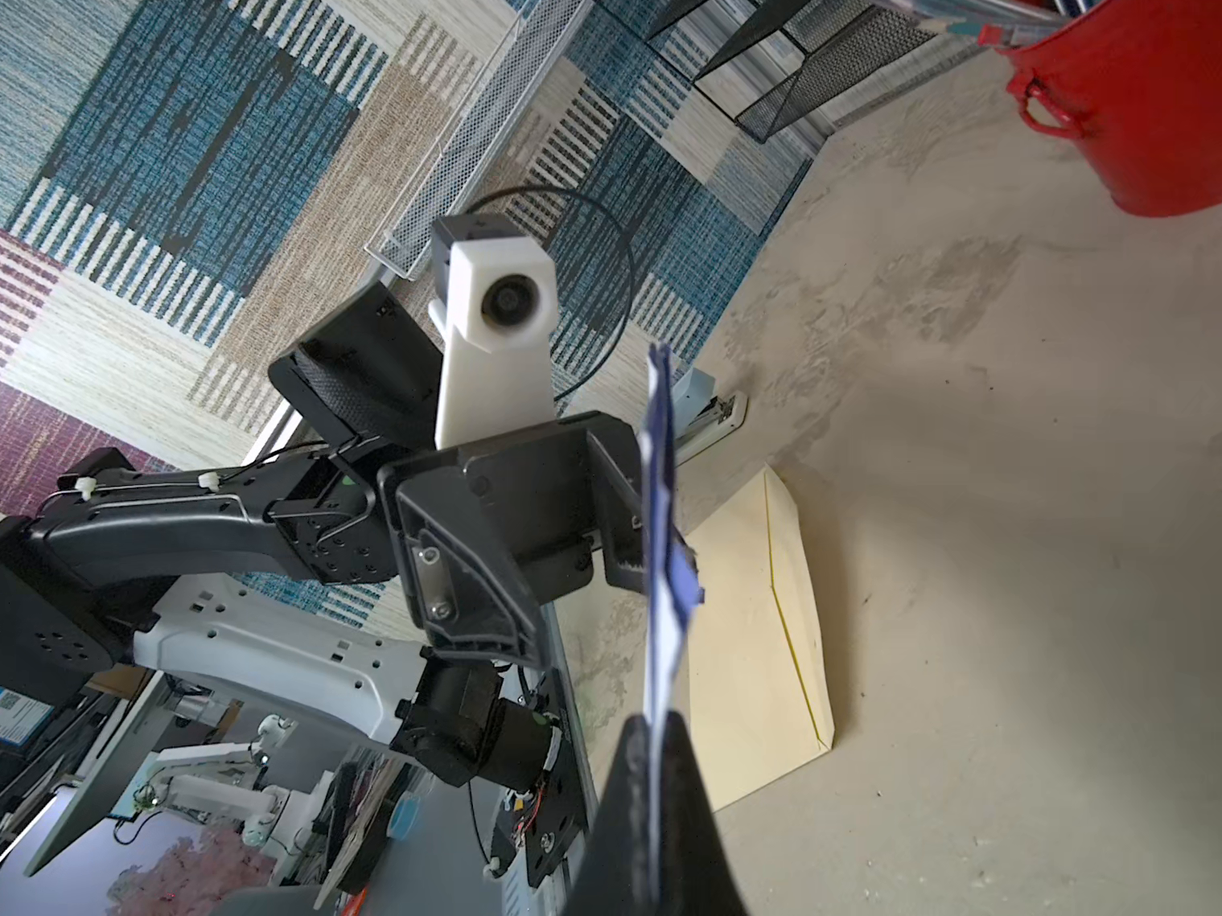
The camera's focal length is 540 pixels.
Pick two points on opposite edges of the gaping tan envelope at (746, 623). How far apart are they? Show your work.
Physical size ~ 21.7 cm
Endpoints: (729, 500), (769, 782)
Size in the image = sqrt((769 - 729)**2 + (782 - 500)**2) = 285 px
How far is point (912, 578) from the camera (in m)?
0.298
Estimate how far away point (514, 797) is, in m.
0.547
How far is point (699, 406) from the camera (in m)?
0.546
